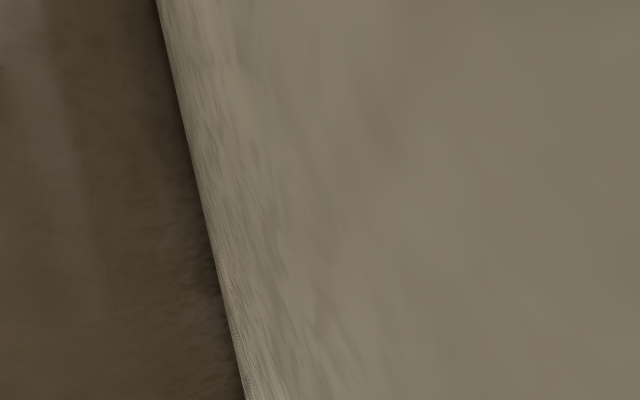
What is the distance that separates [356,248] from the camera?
11.8cm

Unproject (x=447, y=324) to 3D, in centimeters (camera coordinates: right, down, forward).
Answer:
(2.2, 2.1, 8.5)

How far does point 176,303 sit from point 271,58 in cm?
64.6

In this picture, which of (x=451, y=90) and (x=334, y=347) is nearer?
(x=451, y=90)

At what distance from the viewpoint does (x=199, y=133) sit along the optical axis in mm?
370

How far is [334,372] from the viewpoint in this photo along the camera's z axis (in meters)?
0.18

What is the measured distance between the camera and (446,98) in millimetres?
66

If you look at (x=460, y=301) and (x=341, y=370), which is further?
(x=341, y=370)

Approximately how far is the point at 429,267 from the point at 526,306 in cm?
2.3

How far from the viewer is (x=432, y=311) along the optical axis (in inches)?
3.52

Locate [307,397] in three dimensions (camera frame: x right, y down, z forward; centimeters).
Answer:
(-0.6, 10.2, 25.9)

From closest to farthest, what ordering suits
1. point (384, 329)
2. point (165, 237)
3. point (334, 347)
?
1. point (384, 329)
2. point (334, 347)
3. point (165, 237)

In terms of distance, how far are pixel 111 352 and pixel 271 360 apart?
0.48 meters

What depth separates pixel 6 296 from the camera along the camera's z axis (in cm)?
56.3

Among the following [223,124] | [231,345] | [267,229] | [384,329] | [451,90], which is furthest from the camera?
[231,345]

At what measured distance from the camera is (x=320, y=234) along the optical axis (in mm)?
143

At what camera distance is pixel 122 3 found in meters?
0.37

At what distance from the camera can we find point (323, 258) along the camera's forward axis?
0.15 meters

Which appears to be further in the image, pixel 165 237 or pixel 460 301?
pixel 165 237

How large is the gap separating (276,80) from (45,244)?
19.04 inches

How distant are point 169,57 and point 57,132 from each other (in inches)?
4.73

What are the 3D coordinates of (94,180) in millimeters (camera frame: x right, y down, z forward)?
(-220, -19, 490)

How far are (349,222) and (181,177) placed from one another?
448mm
